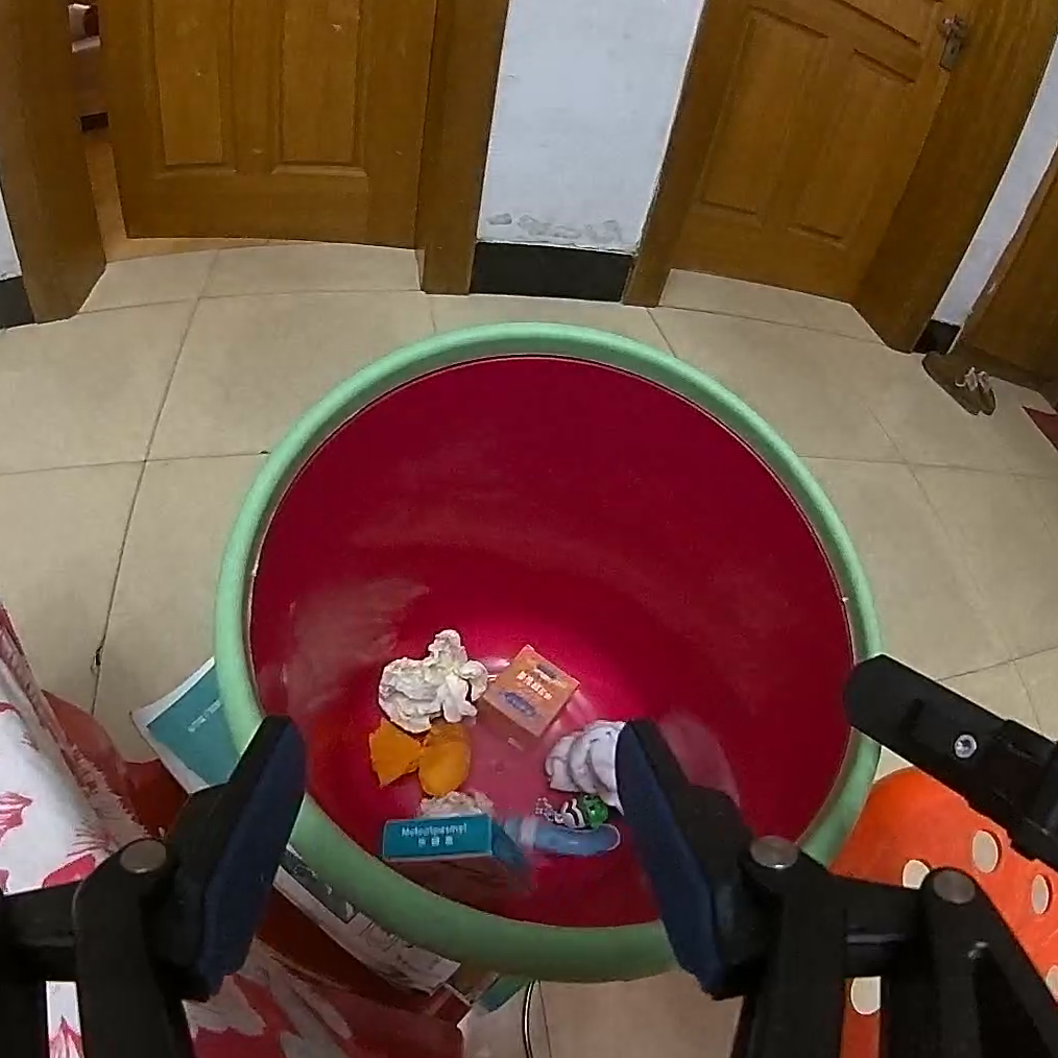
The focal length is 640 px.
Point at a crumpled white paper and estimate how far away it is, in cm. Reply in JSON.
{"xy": [433, 689], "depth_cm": 40.4}
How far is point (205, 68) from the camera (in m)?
1.004
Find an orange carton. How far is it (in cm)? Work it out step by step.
Position in the image: (529, 699)
Edges: (501, 670), (559, 712)
Size in the image = √((559 − 501)² + (712 − 670)²) = 72 px
Real size ≈ 4.5 cm
Distance = focal length × real size ÷ size in the image = 640 × 4.5 ÷ 72 = 40.0 cm
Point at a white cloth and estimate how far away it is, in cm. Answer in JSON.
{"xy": [584, 756], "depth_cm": 37.0}
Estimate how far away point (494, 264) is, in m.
1.231
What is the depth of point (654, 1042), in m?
0.540
